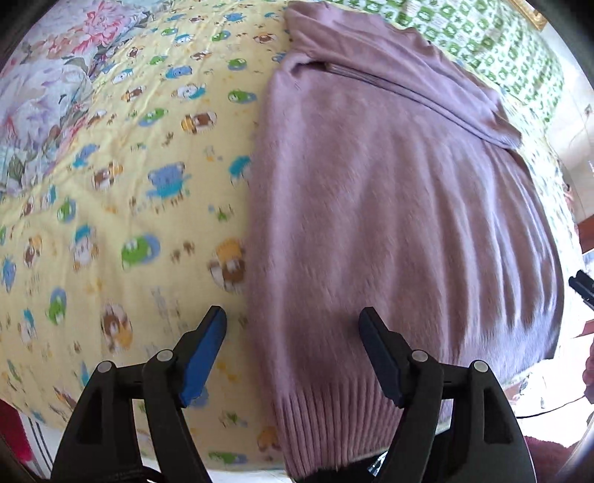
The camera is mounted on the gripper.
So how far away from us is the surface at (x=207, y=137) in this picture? It's about 0.171 metres away.
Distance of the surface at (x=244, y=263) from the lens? Depth: 0.140 metres.
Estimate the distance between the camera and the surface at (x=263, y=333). It's 0.121 metres away.
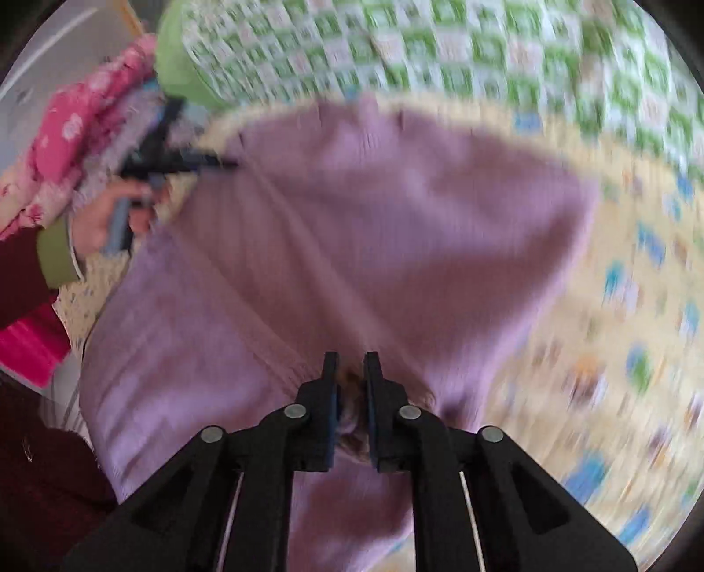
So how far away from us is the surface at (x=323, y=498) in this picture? It's about 0.116 metres away.
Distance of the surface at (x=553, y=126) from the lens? Depth: 0.166 metres.
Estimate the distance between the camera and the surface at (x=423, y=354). It's 0.125 metres away.
